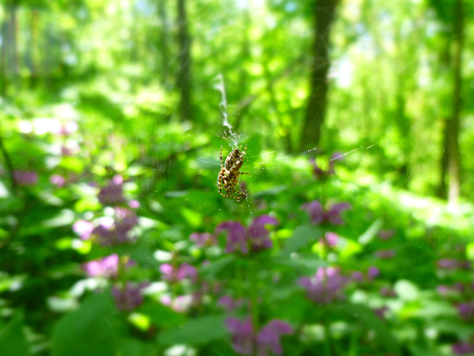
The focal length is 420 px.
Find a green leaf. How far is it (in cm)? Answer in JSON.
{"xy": [195, 331], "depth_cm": 39.2}
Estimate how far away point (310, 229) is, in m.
0.33
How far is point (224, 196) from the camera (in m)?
0.33
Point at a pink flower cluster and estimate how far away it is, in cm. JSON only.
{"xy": [247, 234], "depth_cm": 31.1}
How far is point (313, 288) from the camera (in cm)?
42.9
